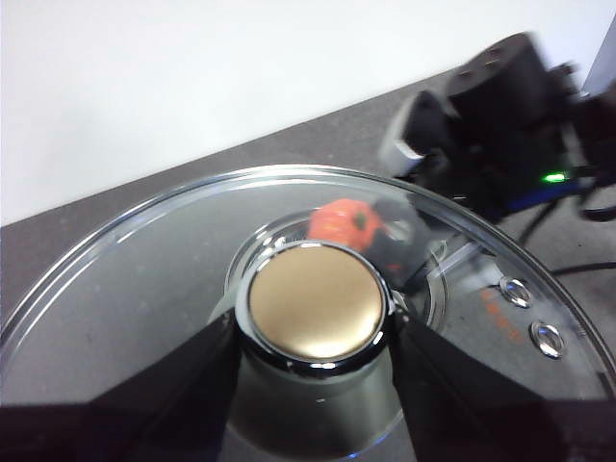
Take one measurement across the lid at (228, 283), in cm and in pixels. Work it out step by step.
Physical size ≈ 21.9 cm
Endpoints: (35, 285), (555, 281)
Size in the image = √((555 - 35)² + (285 - 281)²) = 520 px
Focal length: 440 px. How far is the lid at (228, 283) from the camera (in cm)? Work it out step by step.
Depth = focal length × physical size / size in the image = 440 × 21.9 / 520 = 18.5 cm
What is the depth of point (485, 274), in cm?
21.6
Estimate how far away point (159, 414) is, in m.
0.076
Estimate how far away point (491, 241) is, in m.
0.211
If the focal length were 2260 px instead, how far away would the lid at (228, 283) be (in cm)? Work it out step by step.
Depth = focal length × physical size / size in the image = 2260 × 21.9 / 520 = 95.2 cm
